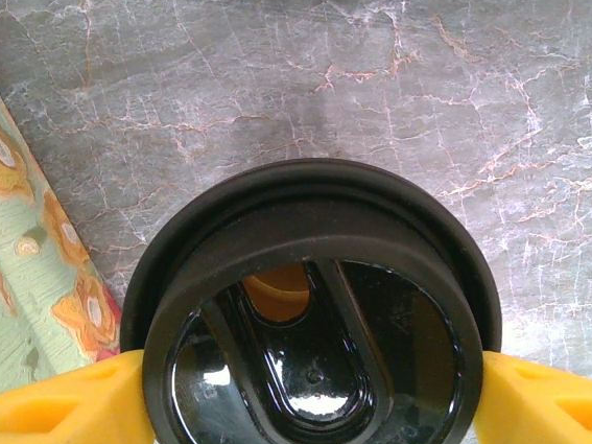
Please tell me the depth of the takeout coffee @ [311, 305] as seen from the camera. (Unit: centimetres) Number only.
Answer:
8.8
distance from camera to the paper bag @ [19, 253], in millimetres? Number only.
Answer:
159
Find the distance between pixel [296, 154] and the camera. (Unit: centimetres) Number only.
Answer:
19.5
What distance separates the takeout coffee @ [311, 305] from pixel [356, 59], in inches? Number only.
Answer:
5.4
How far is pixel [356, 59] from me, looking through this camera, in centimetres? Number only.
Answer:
18.4
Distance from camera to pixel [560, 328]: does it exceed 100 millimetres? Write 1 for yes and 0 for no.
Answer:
1
